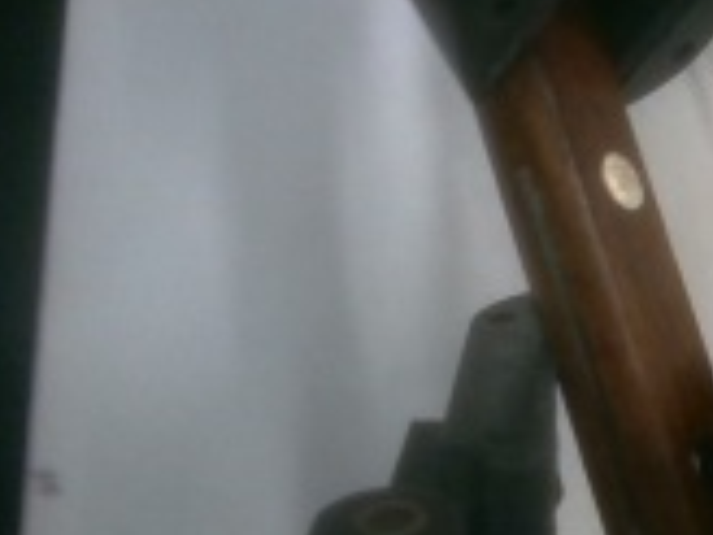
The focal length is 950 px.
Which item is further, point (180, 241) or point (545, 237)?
point (180, 241)

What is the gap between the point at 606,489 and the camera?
2.73 inches

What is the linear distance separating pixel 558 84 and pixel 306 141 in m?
0.06

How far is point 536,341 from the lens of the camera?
0.08m

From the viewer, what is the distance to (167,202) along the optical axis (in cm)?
13.1

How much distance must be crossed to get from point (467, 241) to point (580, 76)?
54 mm

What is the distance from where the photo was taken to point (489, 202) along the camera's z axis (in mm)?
145

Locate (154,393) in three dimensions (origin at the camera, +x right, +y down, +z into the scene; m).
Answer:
(-0.024, 0.016, 0.123)

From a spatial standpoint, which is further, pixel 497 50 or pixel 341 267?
pixel 341 267

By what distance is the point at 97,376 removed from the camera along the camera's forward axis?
122mm

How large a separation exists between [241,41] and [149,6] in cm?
1.2

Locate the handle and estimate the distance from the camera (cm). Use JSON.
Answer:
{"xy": [619, 371], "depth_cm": 7.6}

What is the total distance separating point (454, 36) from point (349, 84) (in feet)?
0.20

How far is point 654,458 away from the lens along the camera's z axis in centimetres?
7.6

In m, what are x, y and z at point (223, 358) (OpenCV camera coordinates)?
(-0.016, 0.012, 0.127)

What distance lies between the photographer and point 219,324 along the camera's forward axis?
12.8cm

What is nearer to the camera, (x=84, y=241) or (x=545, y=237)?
(x=545, y=237)

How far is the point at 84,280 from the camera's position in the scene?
4.92 inches
